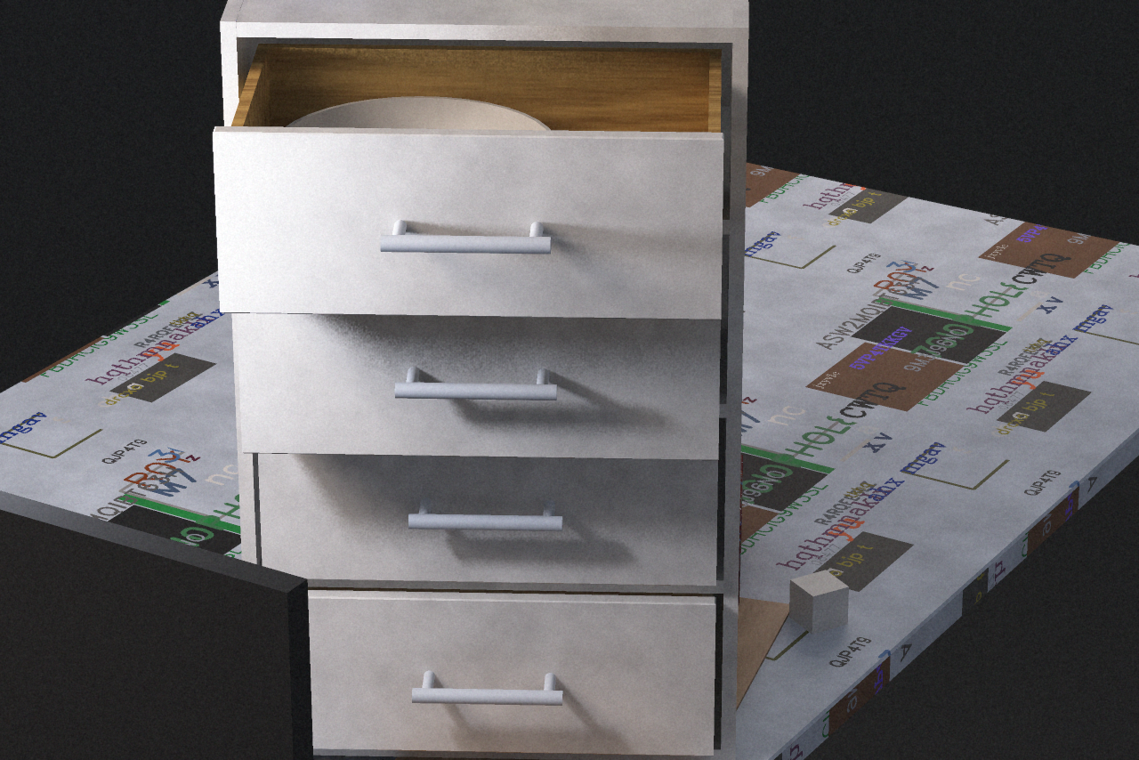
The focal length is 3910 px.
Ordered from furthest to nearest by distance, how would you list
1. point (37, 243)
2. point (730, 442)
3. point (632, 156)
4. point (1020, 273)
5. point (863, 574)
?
point (37, 243) > point (1020, 273) > point (863, 574) > point (730, 442) > point (632, 156)

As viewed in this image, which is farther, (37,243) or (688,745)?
(37,243)

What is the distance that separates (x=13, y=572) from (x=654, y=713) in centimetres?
64.5

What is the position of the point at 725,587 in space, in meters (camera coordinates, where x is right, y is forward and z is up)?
(0.111, 2.782, -0.148)

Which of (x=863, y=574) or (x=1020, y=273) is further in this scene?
(x=1020, y=273)

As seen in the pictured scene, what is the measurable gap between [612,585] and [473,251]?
1.346ft

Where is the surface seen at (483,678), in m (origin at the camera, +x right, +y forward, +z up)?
(-0.062, 2.807, -0.215)

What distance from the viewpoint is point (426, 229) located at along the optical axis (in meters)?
2.49

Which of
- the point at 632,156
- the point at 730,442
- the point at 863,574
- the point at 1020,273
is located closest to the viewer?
the point at 632,156

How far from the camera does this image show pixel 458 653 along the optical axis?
2799 mm

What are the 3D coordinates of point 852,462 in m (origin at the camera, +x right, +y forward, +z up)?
(0.239, 3.309, -0.070)

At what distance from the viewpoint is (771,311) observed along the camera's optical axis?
3604 mm

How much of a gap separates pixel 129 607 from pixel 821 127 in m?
4.26

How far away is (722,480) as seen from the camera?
9.613ft

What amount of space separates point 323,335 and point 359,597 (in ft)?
0.83

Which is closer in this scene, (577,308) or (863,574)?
(577,308)

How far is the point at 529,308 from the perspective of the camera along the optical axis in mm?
2508

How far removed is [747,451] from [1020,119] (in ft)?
10.64

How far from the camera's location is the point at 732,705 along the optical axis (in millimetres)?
2821

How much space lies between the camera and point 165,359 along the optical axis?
350.7cm

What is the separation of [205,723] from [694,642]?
23.37 inches

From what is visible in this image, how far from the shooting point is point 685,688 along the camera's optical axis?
280.4cm

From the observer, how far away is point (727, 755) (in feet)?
9.31
